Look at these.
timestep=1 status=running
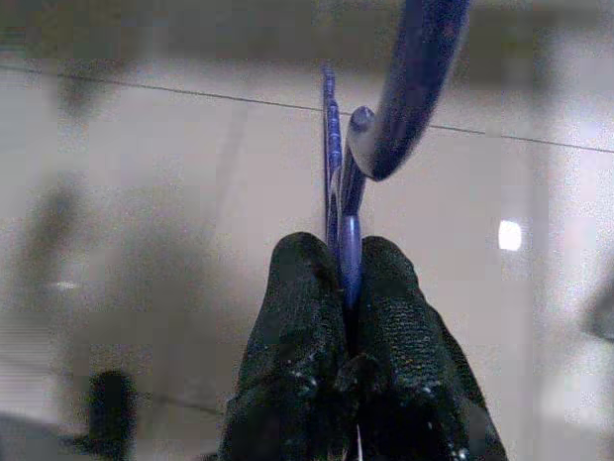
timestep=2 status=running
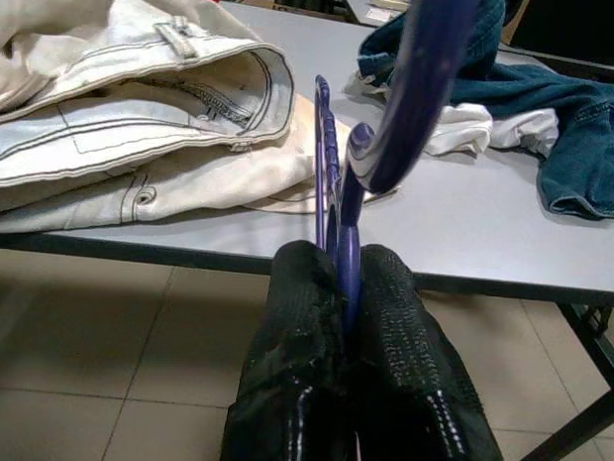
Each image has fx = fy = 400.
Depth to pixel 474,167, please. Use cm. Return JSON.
{"result_cm": 39.3}

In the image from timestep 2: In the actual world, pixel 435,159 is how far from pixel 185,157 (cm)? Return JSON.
{"result_cm": 24.4}

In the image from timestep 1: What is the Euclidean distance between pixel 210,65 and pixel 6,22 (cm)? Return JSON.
{"result_cm": 50.4}

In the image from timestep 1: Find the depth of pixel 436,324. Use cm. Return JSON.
{"result_cm": 6.7}

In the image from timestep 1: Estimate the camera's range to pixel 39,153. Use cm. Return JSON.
{"result_cm": 80.6}

